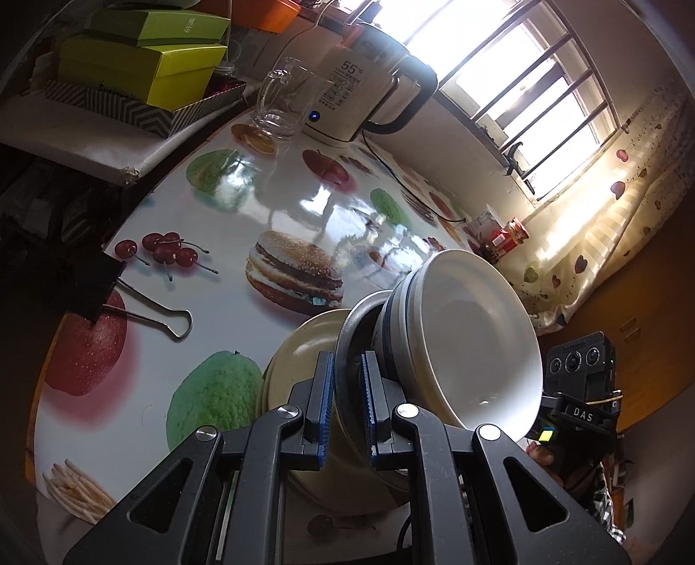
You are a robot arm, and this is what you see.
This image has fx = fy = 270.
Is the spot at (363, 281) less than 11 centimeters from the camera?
No.
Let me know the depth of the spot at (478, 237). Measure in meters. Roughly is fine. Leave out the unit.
0.66
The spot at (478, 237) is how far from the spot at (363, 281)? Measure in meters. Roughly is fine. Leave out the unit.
0.53
